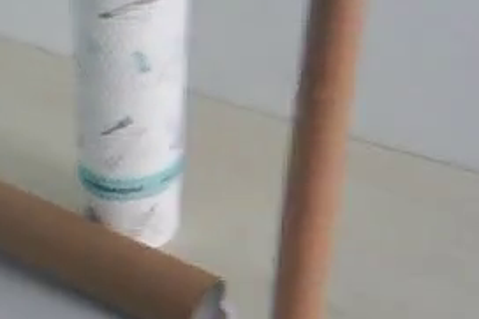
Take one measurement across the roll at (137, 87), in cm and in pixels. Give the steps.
True size ≈ 7.9 cm
Opposite edges: (78, 87), (185, 87)
Apparent size = 185 − 78 = 107 px
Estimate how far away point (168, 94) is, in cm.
61.9
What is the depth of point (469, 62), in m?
0.754
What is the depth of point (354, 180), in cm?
80.2
